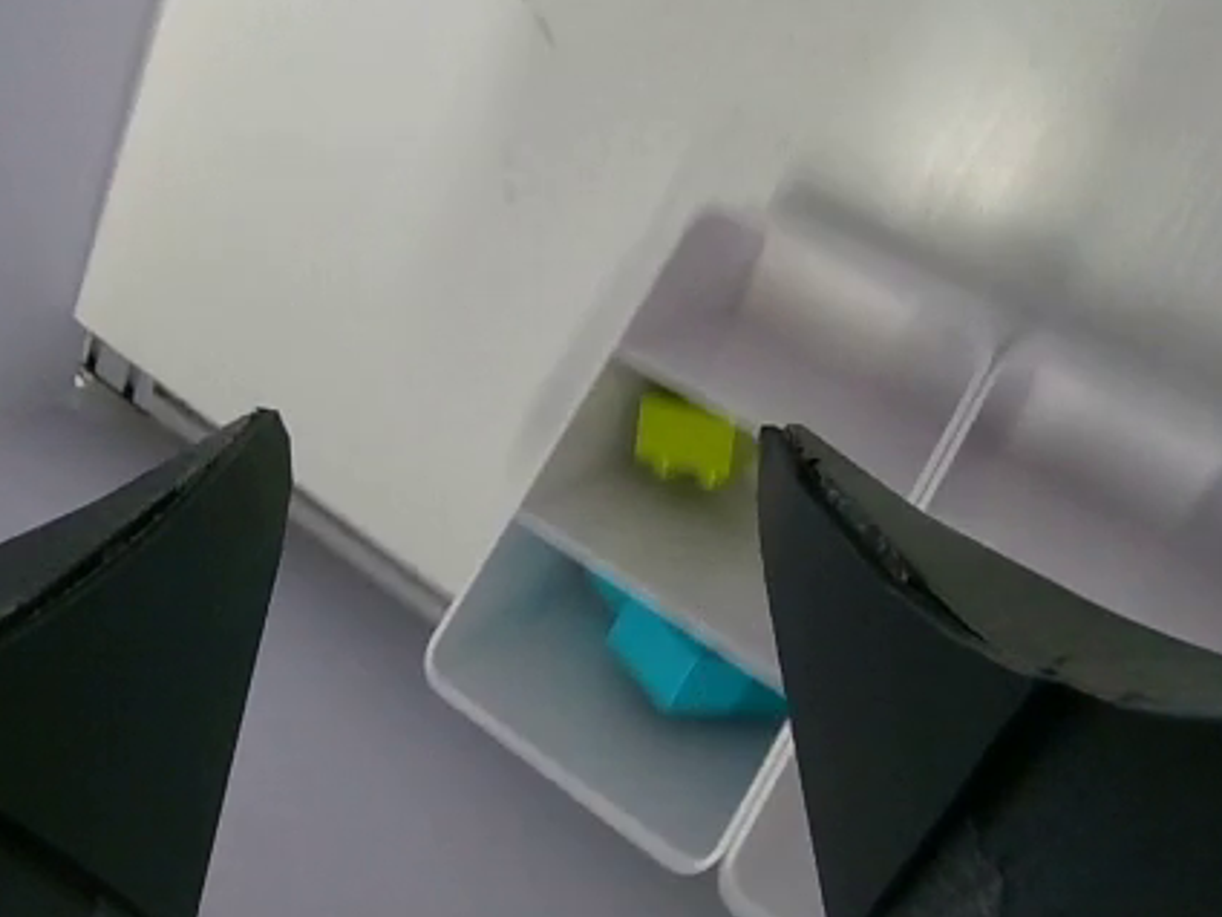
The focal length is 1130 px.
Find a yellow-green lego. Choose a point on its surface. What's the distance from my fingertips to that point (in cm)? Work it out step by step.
Where the fingertips would meet: pixel (518, 447), depth ≈ 14.9 cm
Yellow-green lego: pixel (687, 442), depth ≈ 34.9 cm
Forward = object depth - fingertip depth = 34.9 - 14.9 = 20.0 cm
Right of the fingertips ≈ 4.4 cm
Down from the fingertips ≈ 2.2 cm
Total distance = √(forward² + right² + down²) = √(20.0² + 4.4² + 2.2²) = 20.6 cm
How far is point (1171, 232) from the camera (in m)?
0.339
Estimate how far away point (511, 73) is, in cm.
43.8
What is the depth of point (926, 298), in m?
0.373
